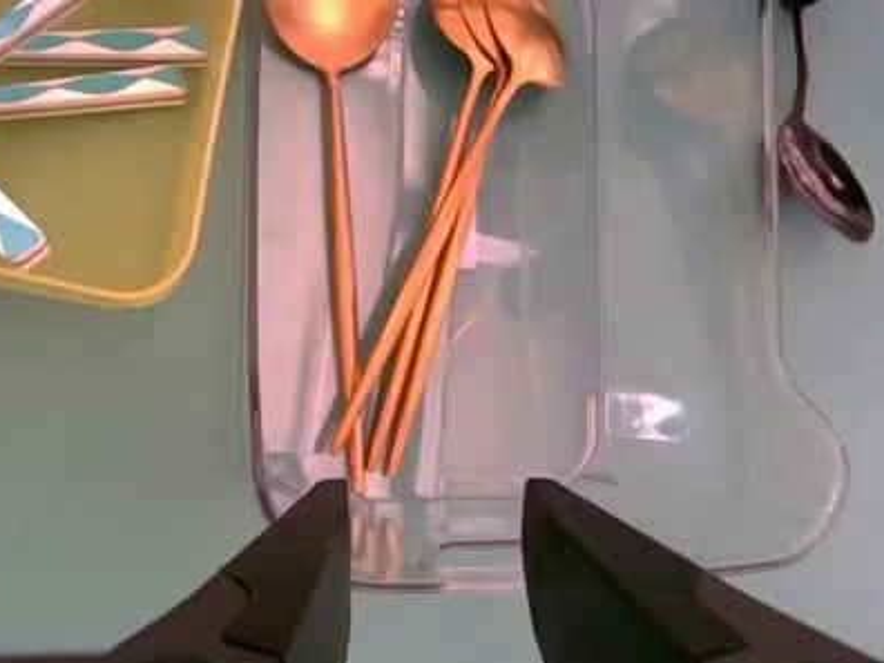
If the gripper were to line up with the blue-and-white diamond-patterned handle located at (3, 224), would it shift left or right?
left
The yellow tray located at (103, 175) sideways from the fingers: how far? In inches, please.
3.9 in left
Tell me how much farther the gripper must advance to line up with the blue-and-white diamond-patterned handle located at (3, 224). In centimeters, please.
approx. 10.3 cm
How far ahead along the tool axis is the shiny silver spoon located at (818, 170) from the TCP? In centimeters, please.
approx. 24.9 cm
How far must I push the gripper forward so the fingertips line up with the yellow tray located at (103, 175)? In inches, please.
approx. 6.3 in
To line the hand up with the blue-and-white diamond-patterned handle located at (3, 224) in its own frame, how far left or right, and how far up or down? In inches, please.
4.2 in left / 1.3 in up
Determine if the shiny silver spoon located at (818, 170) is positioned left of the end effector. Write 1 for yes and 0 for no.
0
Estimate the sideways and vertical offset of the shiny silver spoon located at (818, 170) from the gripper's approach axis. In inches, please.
7.8 in right / 1.5 in up
